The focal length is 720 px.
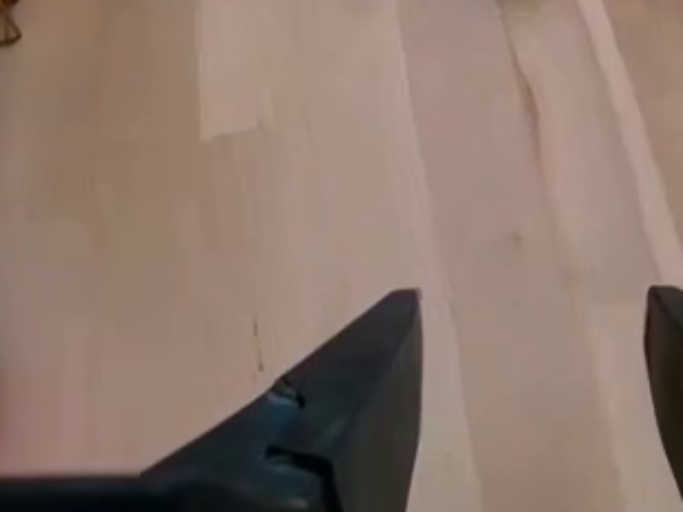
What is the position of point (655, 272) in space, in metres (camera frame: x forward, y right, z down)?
(0.269, 0.121, 0.007)

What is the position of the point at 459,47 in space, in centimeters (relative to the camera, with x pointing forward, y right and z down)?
(32.3, 5.4, -9.5)

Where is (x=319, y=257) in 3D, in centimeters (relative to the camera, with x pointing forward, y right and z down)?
(29.9, -0.8, 0.0)

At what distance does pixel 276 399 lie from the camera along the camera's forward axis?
7.5 centimetres

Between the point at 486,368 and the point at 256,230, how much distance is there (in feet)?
0.360

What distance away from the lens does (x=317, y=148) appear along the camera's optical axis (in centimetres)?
31.8

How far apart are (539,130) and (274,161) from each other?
0.114m

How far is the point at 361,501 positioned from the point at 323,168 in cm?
24.9

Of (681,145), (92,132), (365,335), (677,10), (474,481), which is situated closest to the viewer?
(365,335)

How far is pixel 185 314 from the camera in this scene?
30.2 cm

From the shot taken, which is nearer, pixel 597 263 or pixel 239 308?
pixel 597 263

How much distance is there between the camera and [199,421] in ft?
0.935

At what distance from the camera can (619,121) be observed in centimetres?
29.5

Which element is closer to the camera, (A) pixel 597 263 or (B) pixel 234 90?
(A) pixel 597 263

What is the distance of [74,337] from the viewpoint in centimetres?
30.8

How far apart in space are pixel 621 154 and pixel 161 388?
0.205 m

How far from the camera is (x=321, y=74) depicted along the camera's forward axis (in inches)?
13.07

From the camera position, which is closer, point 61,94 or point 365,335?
point 365,335

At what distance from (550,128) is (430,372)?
0.379 feet

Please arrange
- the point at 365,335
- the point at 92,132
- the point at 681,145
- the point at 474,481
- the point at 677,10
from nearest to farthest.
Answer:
the point at 365,335, the point at 474,481, the point at 681,145, the point at 677,10, the point at 92,132

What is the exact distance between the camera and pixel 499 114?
30.7cm

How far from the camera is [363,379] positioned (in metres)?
0.077

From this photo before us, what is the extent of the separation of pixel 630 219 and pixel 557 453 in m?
0.096
